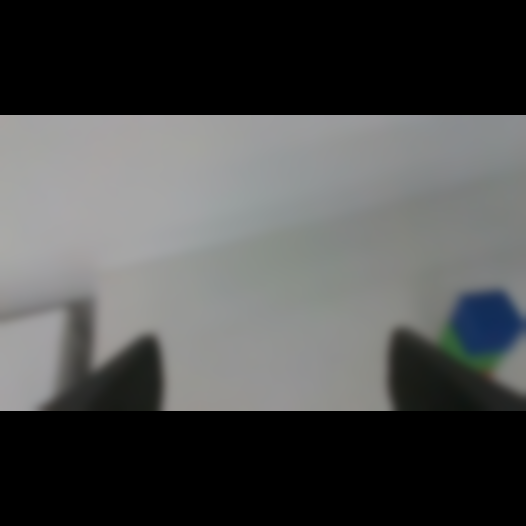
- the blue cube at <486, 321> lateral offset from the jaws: 9.5 inches to the right.
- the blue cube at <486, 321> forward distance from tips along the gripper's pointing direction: 10.1 inches.
